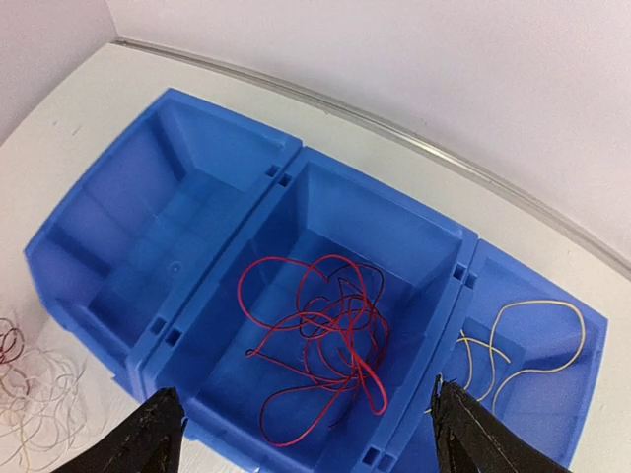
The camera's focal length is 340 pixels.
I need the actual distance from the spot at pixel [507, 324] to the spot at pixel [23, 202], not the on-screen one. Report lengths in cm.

61

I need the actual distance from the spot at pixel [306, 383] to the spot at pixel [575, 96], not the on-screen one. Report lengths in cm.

41

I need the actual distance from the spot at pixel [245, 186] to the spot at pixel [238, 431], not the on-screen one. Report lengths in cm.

24

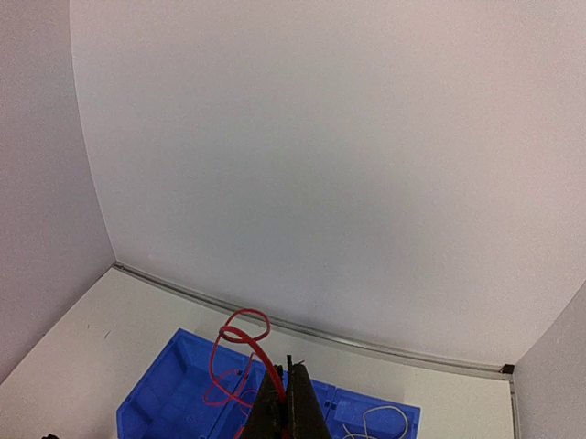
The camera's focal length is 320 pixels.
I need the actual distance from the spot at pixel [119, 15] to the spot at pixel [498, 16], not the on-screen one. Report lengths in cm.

64

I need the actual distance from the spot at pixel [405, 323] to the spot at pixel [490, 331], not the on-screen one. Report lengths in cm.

20

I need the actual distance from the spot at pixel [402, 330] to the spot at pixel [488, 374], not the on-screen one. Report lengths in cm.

27

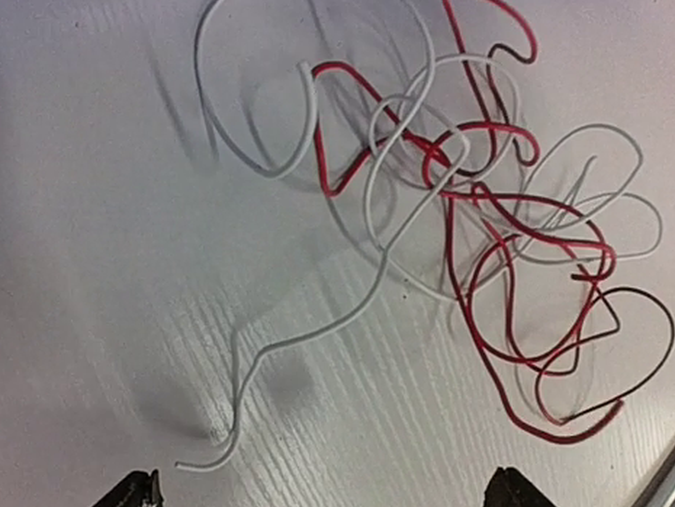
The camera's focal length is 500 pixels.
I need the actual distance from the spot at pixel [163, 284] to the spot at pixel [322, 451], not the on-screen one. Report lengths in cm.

7

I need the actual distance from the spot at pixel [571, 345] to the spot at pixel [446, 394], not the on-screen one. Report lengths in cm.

7

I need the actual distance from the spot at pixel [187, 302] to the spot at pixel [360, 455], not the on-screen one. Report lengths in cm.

7

